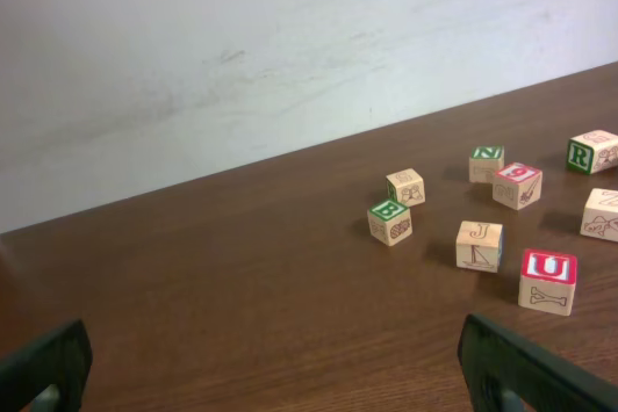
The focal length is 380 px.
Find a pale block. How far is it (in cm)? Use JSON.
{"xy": [613, 207], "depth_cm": 28.8}
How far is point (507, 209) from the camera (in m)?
0.36
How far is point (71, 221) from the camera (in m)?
0.64
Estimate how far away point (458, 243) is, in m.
0.30
